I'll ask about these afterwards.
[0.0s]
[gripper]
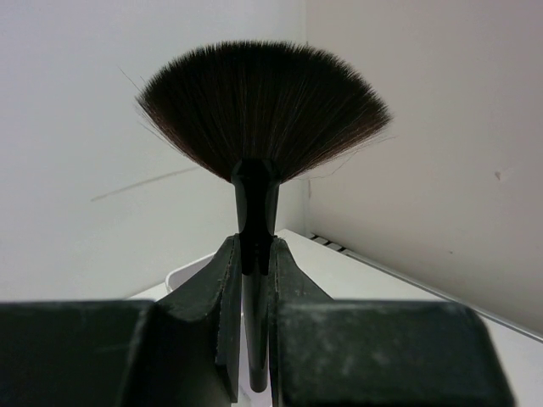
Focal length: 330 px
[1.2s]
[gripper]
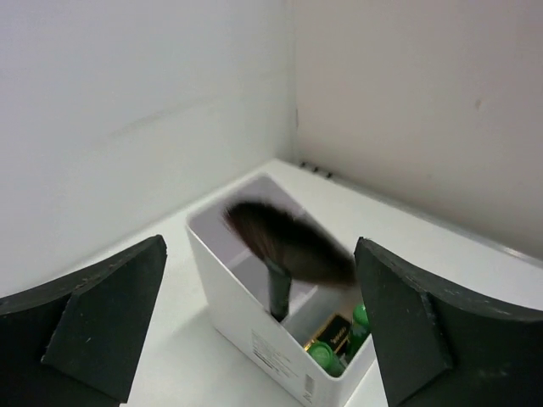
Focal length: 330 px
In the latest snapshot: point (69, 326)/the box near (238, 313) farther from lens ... the box near (238, 313)
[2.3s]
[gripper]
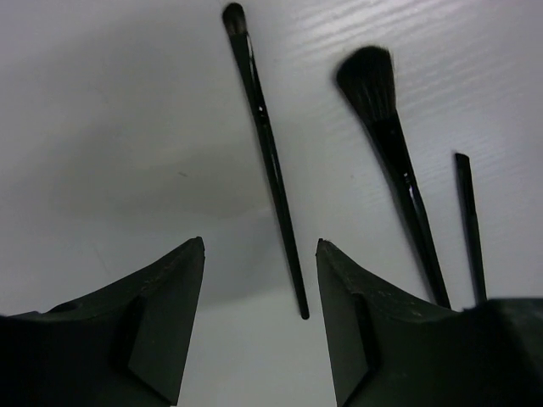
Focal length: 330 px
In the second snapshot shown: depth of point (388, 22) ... 42.4 cm
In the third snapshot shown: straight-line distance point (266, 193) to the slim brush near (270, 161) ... 1.9 cm
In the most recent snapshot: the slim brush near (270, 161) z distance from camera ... 16.6 cm
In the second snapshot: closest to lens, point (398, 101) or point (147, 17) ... point (147, 17)
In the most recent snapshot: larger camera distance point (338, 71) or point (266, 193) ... point (266, 193)
